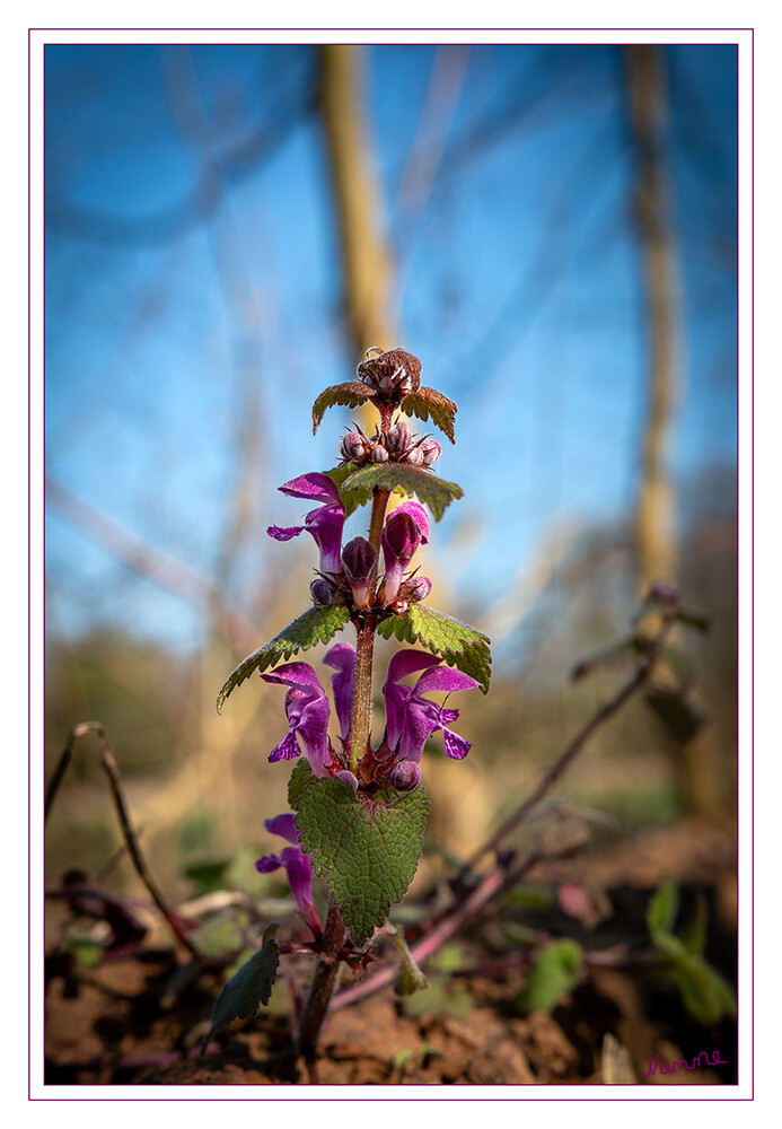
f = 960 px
Is it more than 4 in from the camera to the plant stem seen at (x=366, y=649)?
(1) Yes (2) No
-> 1
Range to the dead-nettle plant seen at (x=351, y=767)?
(1) 4.6 in (2) 2.2 in (3) 1.1 in (4) 9.5 in
-> 4
The spot at (x=361, y=847) is how far from the plant stem seen at (x=366, y=649)?
(1) 1.2 in (2) 1.9 in (3) 2.9 in (4) 0.8 in
-> 2
How far would I have to move to get from the spot at (x=374, y=775) to the dead-nettle plant seen at (x=351, y=767) in a straight line, in inches?
-> 0.4 in.
How far away does the spot at (x=397, y=868) sit from the point where this was shot?
(1) 17.8 in (2) 4.4 in (3) 2.2 in (4) 8.9 in
-> 4
Q: distance between the spot at (x=397, y=868) and the spot at (x=380, y=610)?
(1) 2.4 in (2) 1.1 in (3) 5.3 in
-> 1
